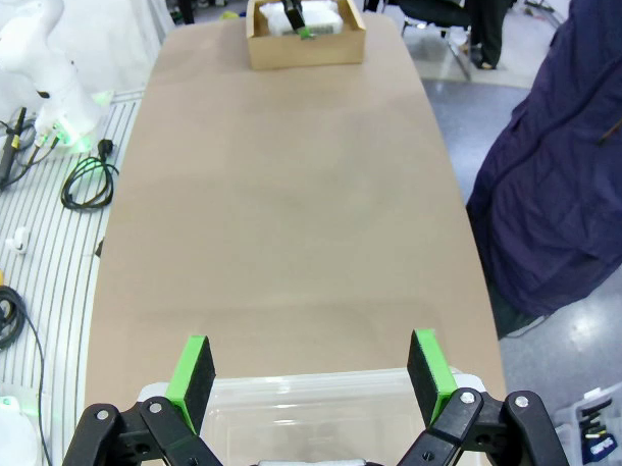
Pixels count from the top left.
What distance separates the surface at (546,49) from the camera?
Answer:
Estimated at 242.7 centimeters.
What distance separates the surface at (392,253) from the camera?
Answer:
Estimated at 53.8 centimeters.
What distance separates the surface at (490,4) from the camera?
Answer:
Estimated at 181.3 centimeters.
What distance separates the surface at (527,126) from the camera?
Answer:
Estimated at 51.4 centimeters.
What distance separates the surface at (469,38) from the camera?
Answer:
Estimated at 215.1 centimeters.
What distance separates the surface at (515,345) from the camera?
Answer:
Estimated at 134.9 centimeters.
